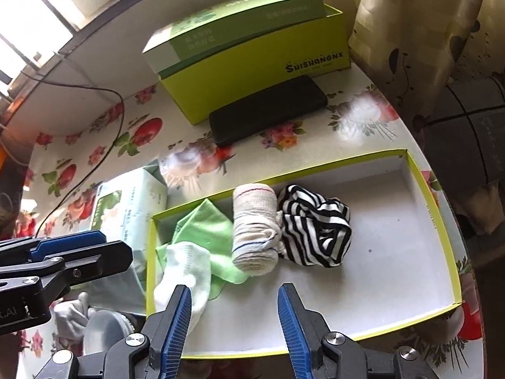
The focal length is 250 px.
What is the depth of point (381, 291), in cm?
18.6
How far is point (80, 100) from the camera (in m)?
0.462
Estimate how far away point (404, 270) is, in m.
0.183
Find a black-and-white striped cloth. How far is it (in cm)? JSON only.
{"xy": [315, 225], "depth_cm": 20.4}
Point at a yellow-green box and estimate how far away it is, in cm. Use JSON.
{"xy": [313, 48], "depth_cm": 27.6}
